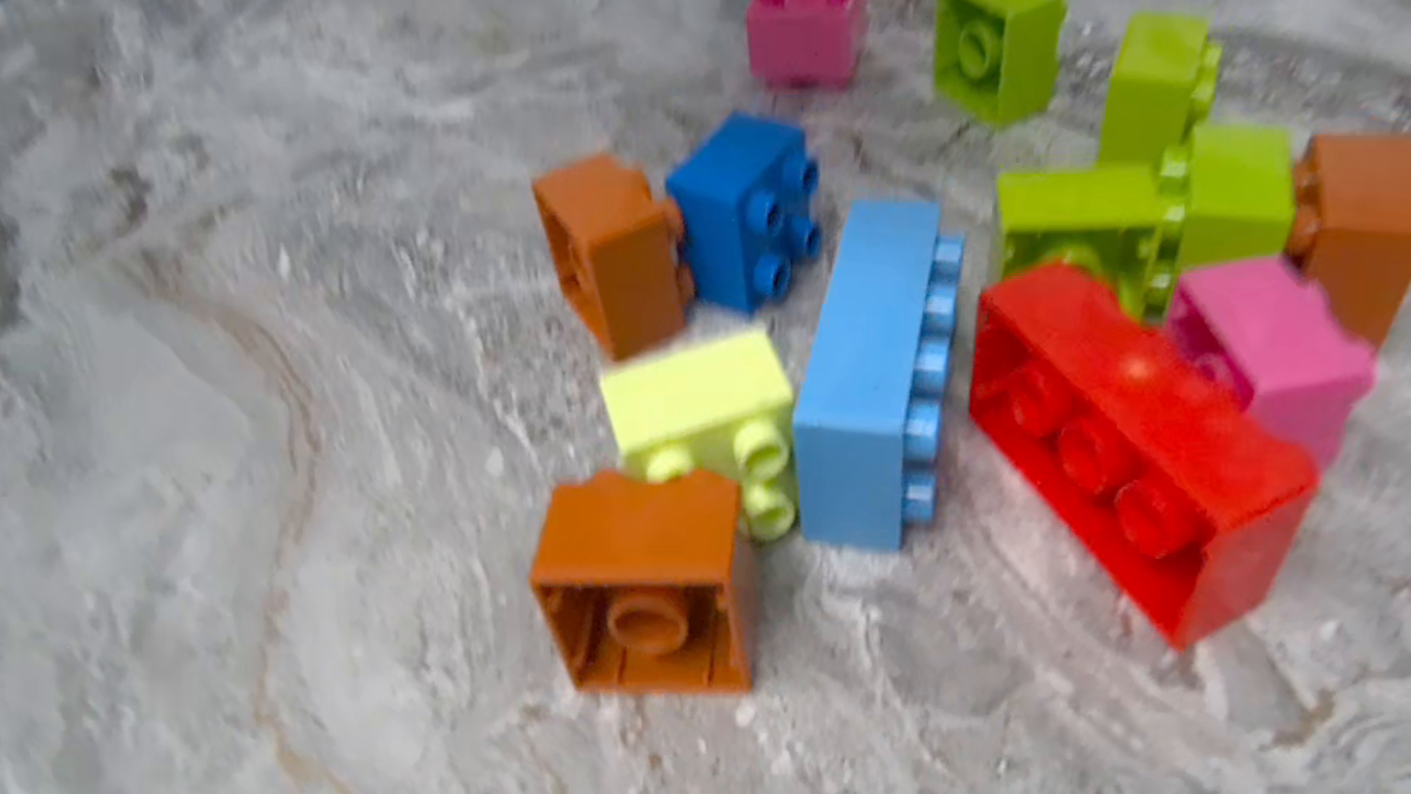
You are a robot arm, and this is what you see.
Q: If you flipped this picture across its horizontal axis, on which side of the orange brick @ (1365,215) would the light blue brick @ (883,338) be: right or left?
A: Left
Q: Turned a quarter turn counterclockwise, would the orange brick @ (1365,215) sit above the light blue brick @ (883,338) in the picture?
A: Yes
